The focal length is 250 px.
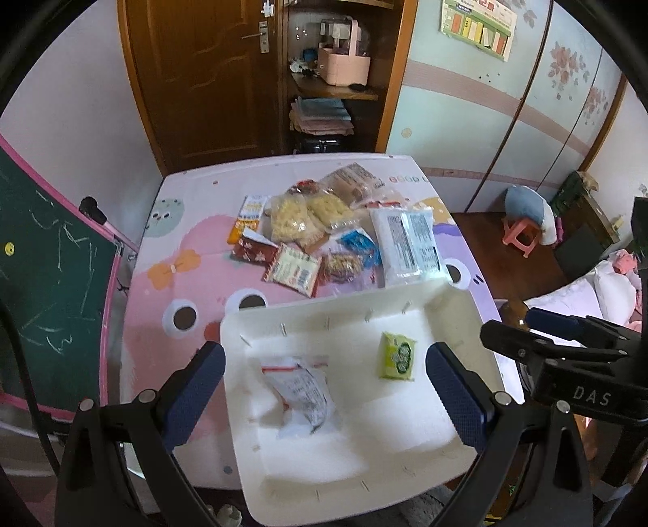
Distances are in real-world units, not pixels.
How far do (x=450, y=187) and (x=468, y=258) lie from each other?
1.04m

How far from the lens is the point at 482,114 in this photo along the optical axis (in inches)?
31.80

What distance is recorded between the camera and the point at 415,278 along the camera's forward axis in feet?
1.23

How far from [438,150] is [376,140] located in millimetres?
353

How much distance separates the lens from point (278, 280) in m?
0.37

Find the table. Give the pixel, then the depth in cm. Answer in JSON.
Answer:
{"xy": [162, 283], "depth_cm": 36.4}

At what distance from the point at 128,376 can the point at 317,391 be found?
0.30m

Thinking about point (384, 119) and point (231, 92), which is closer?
point (384, 119)

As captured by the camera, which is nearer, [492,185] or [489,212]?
[492,185]

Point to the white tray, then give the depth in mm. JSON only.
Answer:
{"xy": [404, 304], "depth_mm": 339}

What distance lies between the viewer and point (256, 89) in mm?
1067

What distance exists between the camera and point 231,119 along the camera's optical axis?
1.20m

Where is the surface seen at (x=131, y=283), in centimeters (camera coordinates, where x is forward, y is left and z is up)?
(36.0, 35.0, -1.4)

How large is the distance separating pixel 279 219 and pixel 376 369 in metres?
0.27

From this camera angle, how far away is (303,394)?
24.2 cm

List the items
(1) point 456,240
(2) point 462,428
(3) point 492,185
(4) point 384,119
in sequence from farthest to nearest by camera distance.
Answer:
(3) point 492,185
(4) point 384,119
(1) point 456,240
(2) point 462,428

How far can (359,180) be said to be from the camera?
453 millimetres

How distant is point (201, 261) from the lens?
39.0cm

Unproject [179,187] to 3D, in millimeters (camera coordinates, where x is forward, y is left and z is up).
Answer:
(490, 336, 205)

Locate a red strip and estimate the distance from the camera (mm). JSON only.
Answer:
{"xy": [277, 369], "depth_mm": 257}
